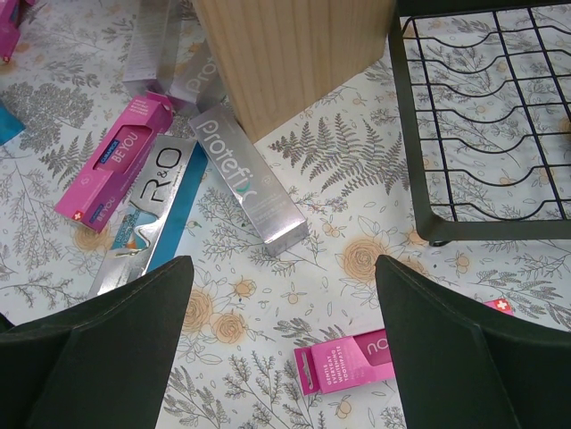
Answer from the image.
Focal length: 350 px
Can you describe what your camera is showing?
Several small product boxes, a wooden object and a dark wire rack sit on a floral-patterned surface, with two dark gripper fingers in the foreground.
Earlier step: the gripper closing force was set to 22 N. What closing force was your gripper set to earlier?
The gripper closing force was set to 22 N.
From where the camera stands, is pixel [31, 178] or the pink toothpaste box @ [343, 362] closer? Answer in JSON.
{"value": "pink toothpaste box @ [343, 362]"}
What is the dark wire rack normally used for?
Holding or storing items
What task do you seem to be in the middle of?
Picking up small boxes
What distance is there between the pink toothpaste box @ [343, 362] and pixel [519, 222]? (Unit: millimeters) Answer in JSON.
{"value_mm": 170}
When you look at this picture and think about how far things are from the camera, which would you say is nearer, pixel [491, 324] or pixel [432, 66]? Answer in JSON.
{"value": "pixel [491, 324]"}
